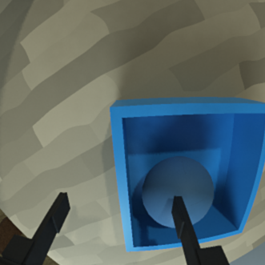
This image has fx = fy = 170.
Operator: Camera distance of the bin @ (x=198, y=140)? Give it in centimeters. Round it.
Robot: ~18 centimeters.
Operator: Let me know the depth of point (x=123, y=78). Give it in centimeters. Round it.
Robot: ~16 centimeters.
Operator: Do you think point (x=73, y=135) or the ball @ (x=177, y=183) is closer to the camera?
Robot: The ball @ (x=177, y=183).
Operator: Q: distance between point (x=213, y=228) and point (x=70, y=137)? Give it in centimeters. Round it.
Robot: ~19 centimeters.
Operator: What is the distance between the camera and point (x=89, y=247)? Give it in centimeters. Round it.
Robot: ~23 centimeters.
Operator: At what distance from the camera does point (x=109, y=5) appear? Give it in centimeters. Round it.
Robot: ~14 centimeters.
